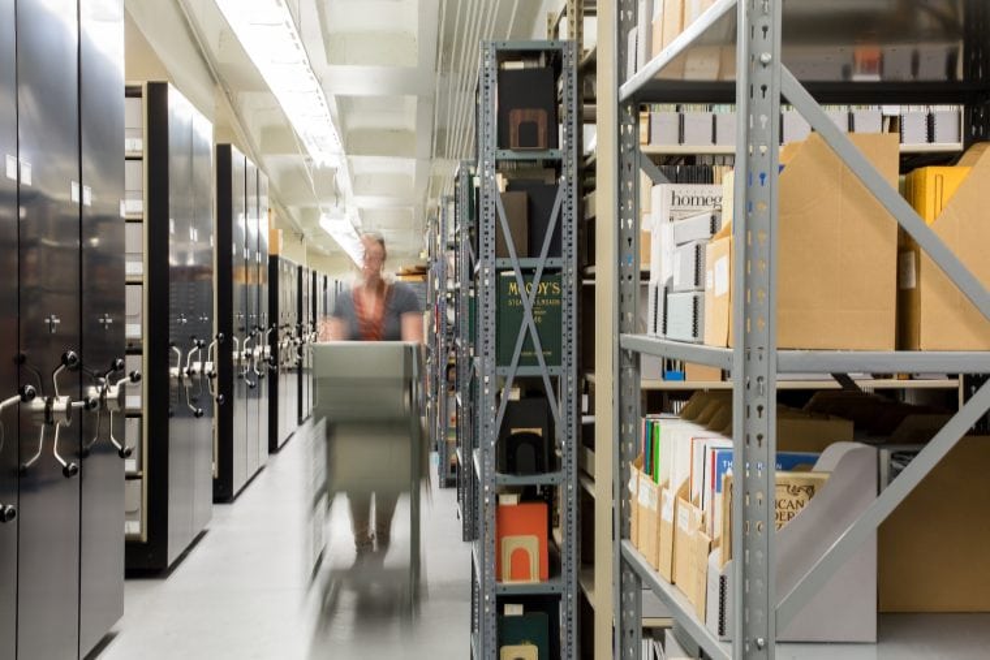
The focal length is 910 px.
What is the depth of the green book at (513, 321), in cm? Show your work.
Opposite edges: (528, 273), (528, 365)
Physical size: about 38.2 cm
Apparent size = 365 - 273 = 92 px
Distance = focal length * physical size / apparent size = 910 * 38.2 / 92 = 377.8 cm
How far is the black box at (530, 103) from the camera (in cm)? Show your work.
Opposite edges: (526, 67), (526, 150)
Physical size: about 34.4 cm
Apparent size = 150 - 67 = 83 px
Distance = focal length * physical size / apparent size = 910 * 34.4 / 83 = 377.2 cm
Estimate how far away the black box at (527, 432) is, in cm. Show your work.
Opposite edges: (526, 396), (526, 474)
Physical size: about 32.4 cm
Apparent size = 474 - 396 = 78 px
Distance = focal length * physical size / apparent size = 910 * 32.4 / 78 = 378.0 cm
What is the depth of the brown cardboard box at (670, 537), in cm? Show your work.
Opposite edges: (684, 480), (669, 582)
Physical size: about 20.7 cm
Apparent size = sqrt((684 - 669)^2 + (582 - 480)^2) = 103 px
Distance = focal length * physical size / apparent size = 910 * 20.7 / 103 = 182.9 cm
